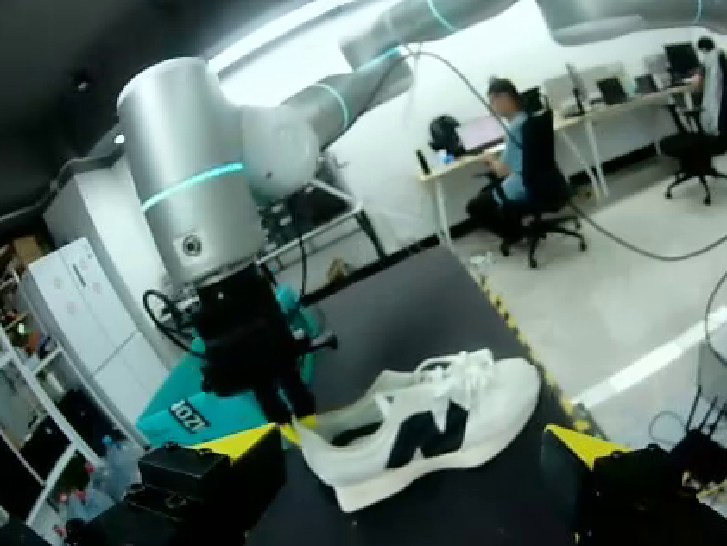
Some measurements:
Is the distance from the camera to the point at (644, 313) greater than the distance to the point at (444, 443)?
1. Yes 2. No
1. Yes
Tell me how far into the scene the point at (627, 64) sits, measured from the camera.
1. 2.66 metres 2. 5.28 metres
1. 2.66 metres
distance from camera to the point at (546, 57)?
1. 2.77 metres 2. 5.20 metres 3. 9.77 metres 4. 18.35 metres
1. 2.77 metres
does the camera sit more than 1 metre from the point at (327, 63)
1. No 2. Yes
2. Yes
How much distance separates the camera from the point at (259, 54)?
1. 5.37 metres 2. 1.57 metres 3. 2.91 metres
3. 2.91 metres
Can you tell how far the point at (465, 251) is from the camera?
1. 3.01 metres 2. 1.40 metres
1. 3.01 metres
